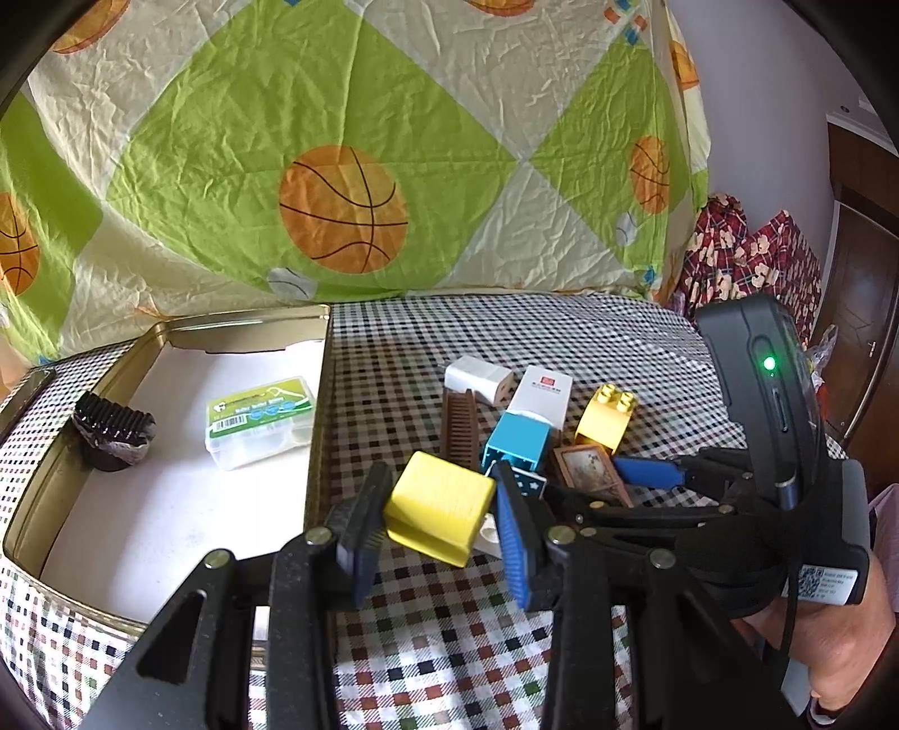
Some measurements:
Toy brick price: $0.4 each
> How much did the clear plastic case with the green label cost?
The photo can't show what the case cost.
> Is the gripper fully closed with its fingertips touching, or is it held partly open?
It is partly open, with its fingertips gripping a yellow block.
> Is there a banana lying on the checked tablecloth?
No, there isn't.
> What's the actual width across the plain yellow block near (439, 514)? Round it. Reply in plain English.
1 in, roughly.
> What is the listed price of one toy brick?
$0.4 each
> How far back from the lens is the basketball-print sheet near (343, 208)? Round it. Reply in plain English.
Maybe 14 in.
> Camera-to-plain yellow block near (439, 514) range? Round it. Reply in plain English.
The camera is 4 in from the plain yellow block near (439, 514).
